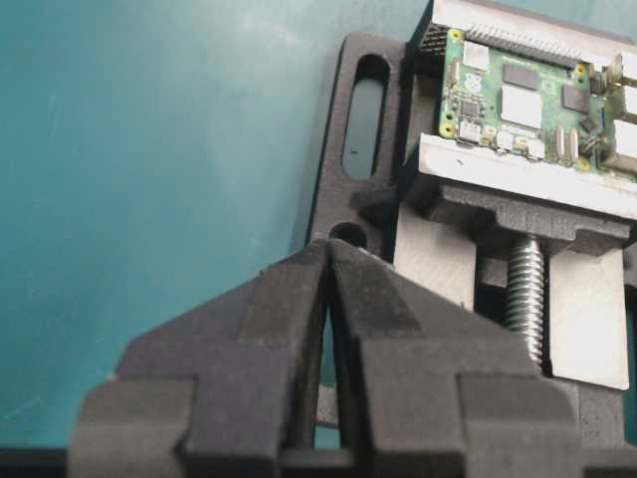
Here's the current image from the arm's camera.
For this image, determine the depth of the spot at (407, 305). Answer: About 10 centimetres from the camera.
For this image, determine the depth of the spot at (101, 215). Answer: About 27 centimetres from the camera.
For this image, determine the depth of the spot at (180, 299). Answer: About 26 centimetres from the camera.
For this image, determine the depth of the spot at (289, 16). Answer: About 34 centimetres from the camera.
For this image, determine the depth of the spot at (433, 186). Answer: About 25 centimetres from the camera.
